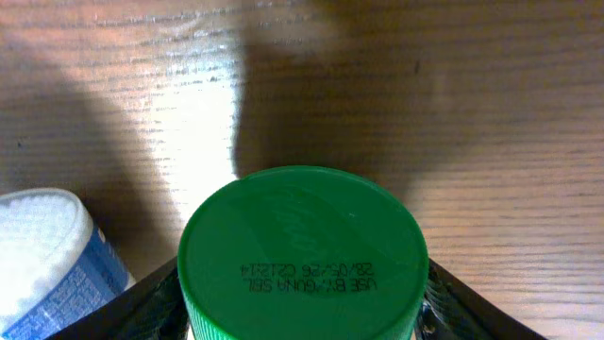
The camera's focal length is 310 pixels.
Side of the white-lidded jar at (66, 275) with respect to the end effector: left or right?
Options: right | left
left
